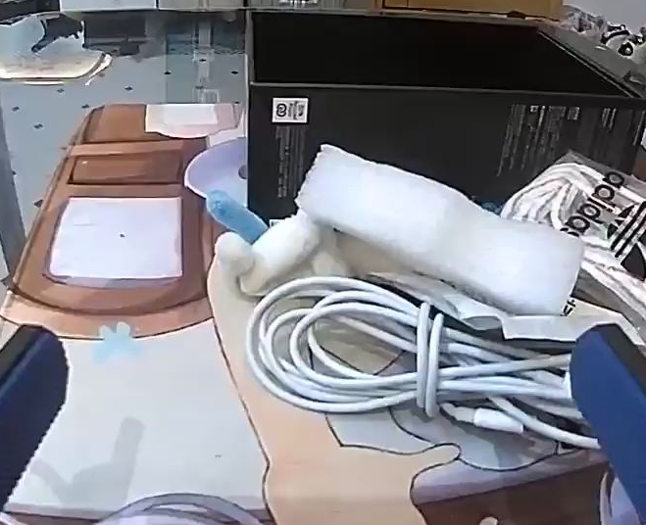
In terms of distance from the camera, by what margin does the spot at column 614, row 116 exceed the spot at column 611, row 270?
4.6 centimeters.

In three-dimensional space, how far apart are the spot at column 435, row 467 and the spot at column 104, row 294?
13.7 centimeters.

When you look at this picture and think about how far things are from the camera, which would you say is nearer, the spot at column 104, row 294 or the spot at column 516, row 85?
The spot at column 104, row 294.

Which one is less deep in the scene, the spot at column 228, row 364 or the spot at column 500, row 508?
The spot at column 500, row 508.

